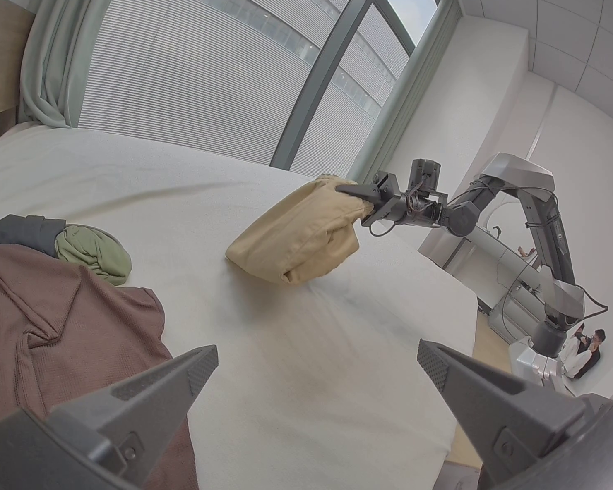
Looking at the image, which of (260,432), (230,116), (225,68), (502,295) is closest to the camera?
(260,432)

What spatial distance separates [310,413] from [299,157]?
5.362ft

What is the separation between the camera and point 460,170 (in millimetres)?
1635

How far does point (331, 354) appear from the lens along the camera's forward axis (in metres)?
0.33

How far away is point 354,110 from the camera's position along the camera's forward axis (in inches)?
63.38

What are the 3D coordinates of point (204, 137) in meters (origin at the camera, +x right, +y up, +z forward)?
(-0.621, 0.649, 1.141)

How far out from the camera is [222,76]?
97.2cm

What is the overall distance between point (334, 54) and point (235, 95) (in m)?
0.74

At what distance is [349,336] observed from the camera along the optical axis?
384 mm

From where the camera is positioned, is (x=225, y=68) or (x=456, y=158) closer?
(x=225, y=68)

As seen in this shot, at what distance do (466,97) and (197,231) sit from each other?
8.078 ft

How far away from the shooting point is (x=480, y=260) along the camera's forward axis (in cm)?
207.1

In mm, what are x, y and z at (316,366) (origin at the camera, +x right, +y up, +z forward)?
(14, -184, 300)

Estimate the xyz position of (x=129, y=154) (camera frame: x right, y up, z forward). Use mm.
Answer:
(-644, 324, 607)

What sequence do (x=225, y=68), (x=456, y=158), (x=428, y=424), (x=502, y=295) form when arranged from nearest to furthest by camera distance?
1. (x=428, y=424)
2. (x=225, y=68)
3. (x=456, y=158)
4. (x=502, y=295)

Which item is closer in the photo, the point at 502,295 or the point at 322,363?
the point at 322,363

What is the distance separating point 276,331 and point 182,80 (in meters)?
1.29

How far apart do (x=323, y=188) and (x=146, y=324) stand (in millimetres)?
312

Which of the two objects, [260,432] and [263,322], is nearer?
[260,432]

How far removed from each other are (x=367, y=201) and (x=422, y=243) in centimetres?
191.0

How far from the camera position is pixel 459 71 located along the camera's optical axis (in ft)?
4.75

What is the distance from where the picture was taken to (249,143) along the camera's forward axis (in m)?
1.37

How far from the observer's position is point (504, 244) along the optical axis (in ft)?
5.64
